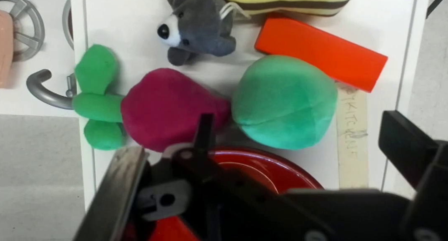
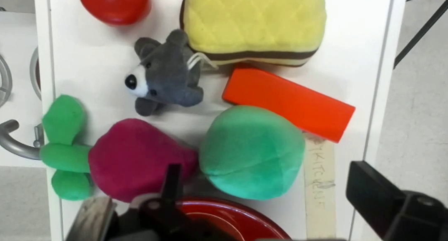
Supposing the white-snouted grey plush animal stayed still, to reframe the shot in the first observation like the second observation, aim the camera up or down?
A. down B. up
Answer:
B.
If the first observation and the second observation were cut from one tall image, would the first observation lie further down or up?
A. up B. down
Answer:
B.
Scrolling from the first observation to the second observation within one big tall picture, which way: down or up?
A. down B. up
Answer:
B.
